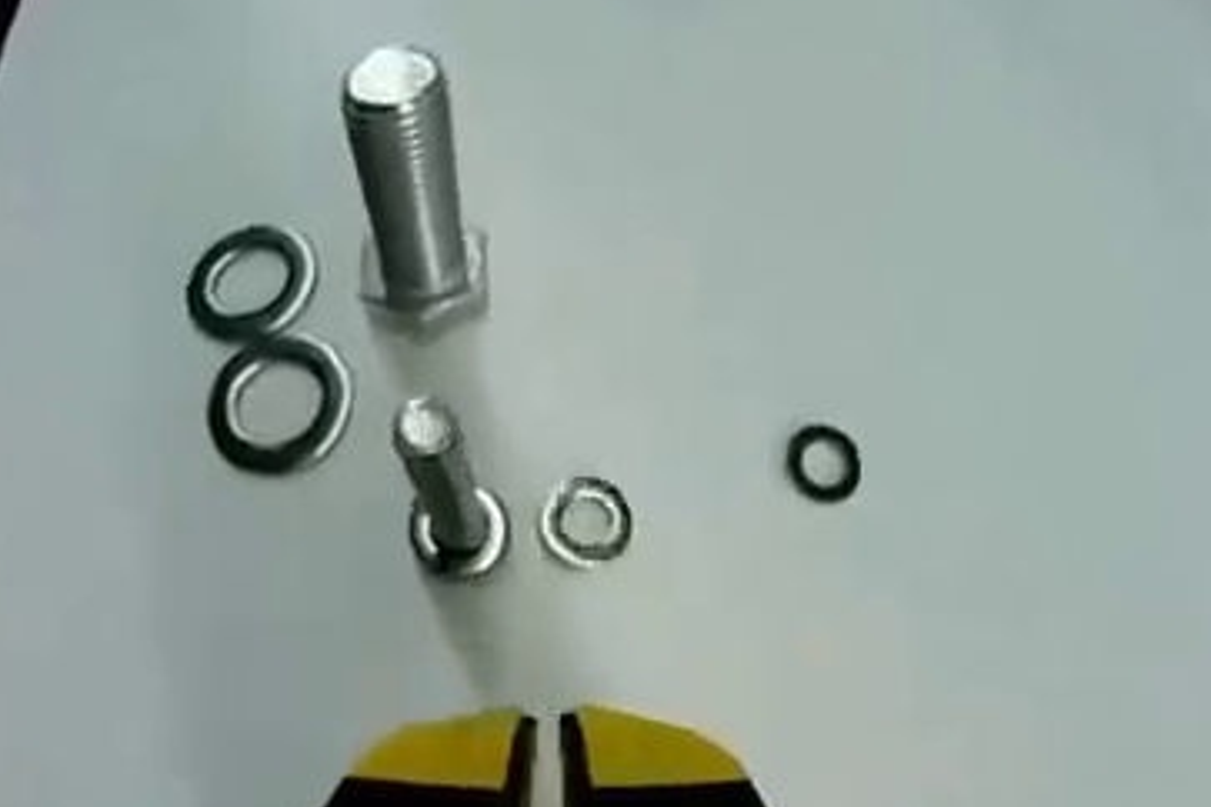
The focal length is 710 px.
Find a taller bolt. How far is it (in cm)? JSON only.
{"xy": [412, 181], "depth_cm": 12.7}
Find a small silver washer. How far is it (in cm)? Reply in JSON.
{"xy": [585, 521], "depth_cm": 14.9}
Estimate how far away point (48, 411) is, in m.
0.16
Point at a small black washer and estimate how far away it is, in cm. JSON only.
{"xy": [825, 465], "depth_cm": 15.3}
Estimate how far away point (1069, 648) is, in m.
0.13
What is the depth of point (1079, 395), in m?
0.16
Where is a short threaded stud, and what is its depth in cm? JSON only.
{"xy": [452, 495], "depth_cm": 10.7}
